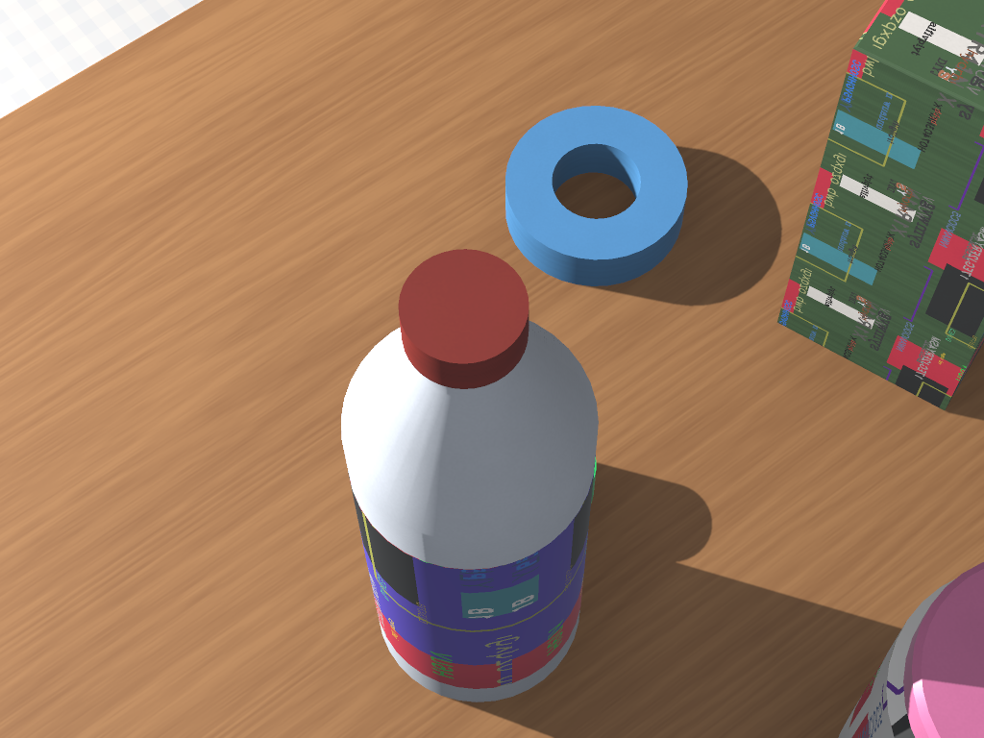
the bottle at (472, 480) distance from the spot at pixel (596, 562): 16.9 centimeters
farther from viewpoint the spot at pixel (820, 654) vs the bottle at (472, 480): The spot at pixel (820, 654)
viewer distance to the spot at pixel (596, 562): 59.9 centimeters
